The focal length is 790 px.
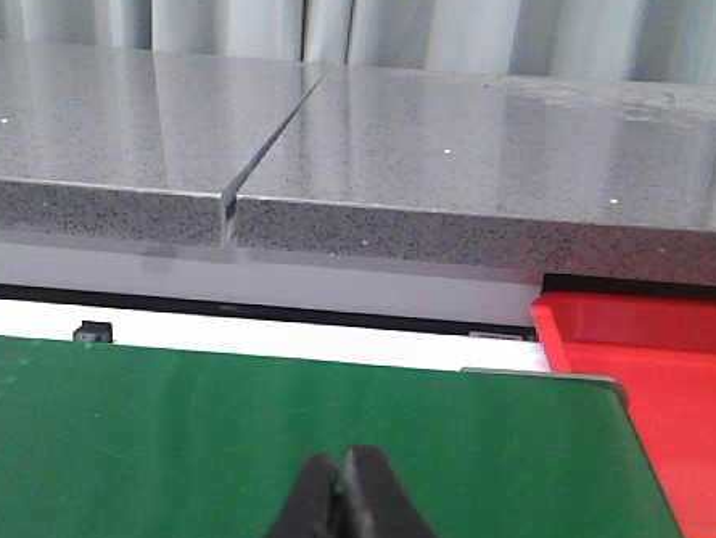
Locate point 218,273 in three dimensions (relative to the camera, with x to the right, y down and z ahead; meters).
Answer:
(-0.102, 0.003, 0.572)

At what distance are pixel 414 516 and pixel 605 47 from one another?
43.85 inches

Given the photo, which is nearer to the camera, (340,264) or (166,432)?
(166,432)

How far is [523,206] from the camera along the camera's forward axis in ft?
1.792

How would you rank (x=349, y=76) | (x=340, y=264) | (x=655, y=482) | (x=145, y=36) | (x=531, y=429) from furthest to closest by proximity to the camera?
(x=145, y=36) → (x=349, y=76) → (x=340, y=264) → (x=531, y=429) → (x=655, y=482)

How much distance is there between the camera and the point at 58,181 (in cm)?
54.0

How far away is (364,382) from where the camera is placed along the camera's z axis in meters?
0.372

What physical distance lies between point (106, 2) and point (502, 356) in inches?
32.77

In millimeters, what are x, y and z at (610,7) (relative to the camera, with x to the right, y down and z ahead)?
(334, -346, 1083)

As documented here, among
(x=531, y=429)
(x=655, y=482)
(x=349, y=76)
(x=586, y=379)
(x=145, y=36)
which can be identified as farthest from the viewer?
(x=145, y=36)

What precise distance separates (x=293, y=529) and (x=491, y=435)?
262mm

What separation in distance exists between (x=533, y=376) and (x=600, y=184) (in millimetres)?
268

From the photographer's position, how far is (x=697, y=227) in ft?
1.730

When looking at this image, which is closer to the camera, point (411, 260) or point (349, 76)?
point (411, 260)

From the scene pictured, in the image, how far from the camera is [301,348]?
540 mm

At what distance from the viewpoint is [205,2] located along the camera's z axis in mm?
1113

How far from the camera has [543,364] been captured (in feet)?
1.767

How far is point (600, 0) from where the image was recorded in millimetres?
1084

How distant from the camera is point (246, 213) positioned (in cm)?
53.9

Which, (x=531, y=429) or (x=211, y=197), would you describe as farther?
(x=211, y=197)

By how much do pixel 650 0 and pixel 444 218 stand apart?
0.726m

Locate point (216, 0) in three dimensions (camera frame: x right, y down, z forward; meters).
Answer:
(-0.196, -0.369, 1.106)

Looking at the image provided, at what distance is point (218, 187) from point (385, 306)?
147 mm
